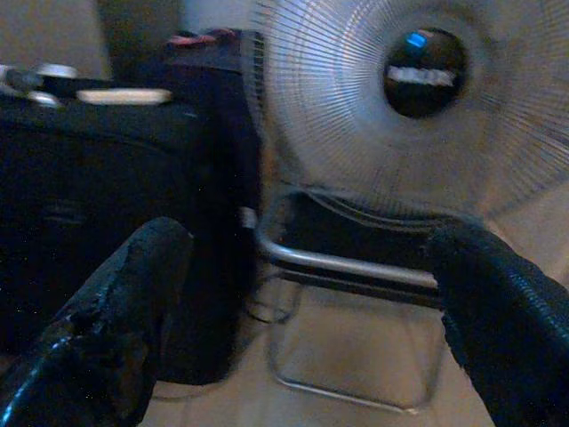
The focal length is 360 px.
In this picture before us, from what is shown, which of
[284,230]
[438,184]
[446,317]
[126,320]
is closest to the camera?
[126,320]

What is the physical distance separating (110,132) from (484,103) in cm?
45.5

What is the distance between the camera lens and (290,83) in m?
0.469

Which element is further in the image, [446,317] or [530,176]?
[530,176]

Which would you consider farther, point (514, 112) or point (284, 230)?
point (284, 230)

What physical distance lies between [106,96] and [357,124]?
37.7 cm

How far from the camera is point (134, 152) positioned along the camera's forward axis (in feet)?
1.525

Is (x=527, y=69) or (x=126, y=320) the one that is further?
(x=527, y=69)

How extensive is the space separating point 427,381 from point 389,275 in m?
0.449

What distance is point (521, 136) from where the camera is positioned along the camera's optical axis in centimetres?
41.9

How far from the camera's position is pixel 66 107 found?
0.519m

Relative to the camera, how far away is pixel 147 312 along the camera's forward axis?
0.232 feet

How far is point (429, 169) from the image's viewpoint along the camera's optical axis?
18.52 inches

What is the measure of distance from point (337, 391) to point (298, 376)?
9.1 centimetres

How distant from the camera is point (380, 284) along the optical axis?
524mm

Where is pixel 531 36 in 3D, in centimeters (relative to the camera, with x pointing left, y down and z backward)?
(-26.0, -18.2, -38.0)

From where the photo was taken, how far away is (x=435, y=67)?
400 mm

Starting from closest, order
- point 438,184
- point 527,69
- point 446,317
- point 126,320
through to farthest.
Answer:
point 126,320, point 446,317, point 527,69, point 438,184

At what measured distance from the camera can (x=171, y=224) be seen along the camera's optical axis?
8.9 cm

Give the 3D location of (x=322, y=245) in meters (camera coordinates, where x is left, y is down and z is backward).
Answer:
(-0.059, 0.056, -0.569)

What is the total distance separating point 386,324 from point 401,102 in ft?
2.219

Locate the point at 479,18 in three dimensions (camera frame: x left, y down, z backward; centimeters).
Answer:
(-20.7, -20.4, -38.3)

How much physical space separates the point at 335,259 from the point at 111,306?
49.3cm
